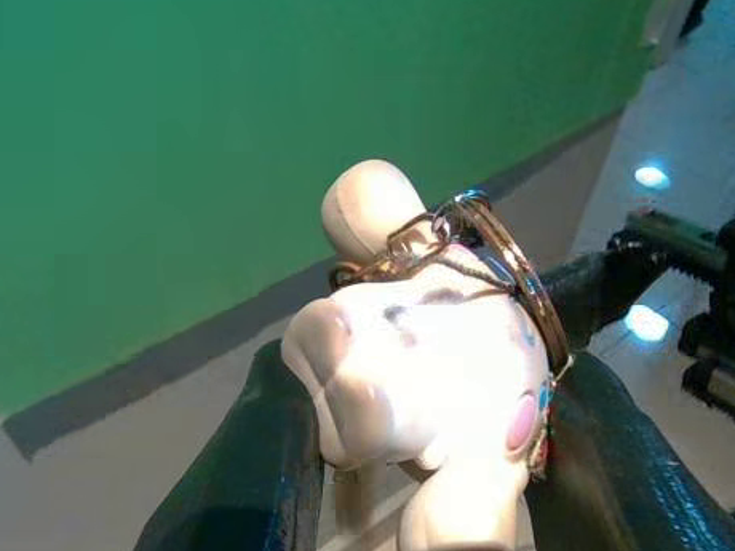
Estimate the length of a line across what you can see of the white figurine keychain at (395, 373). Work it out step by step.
Physical span: about 3.6 cm
Edge pixels: (284, 341), (546, 417)
Span in pixels = sqrt((546 - 284)^2 + (417 - 341)^2) = 273 px
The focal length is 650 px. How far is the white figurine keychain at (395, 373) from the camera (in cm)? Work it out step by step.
Distance = focal length * physical span / span in pixels = 650 * 3.6 / 273 = 8.6 cm
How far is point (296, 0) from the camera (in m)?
0.31
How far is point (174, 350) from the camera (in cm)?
40.9
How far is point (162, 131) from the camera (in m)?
0.30
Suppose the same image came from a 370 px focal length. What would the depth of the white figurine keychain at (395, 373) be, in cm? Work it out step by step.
Distance = focal length * physical span / span in pixels = 370 * 3.6 / 273 = 4.9 cm
